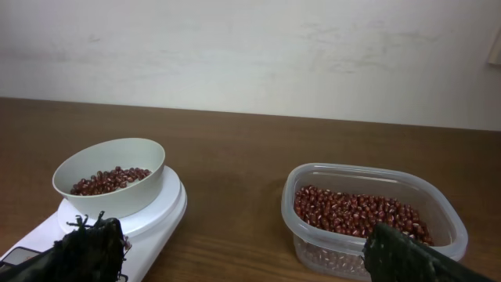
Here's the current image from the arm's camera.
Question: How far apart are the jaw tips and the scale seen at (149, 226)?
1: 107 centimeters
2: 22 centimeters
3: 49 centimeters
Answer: 2

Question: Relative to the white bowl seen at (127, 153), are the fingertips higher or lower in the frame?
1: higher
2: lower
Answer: 2

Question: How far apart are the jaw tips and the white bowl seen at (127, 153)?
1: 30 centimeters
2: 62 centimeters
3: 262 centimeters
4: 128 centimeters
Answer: 1

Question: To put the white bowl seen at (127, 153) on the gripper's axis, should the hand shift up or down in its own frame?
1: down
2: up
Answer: 1

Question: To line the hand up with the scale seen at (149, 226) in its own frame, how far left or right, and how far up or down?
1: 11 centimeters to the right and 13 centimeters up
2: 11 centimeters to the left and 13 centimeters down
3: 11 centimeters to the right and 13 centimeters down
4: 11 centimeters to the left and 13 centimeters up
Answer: 2

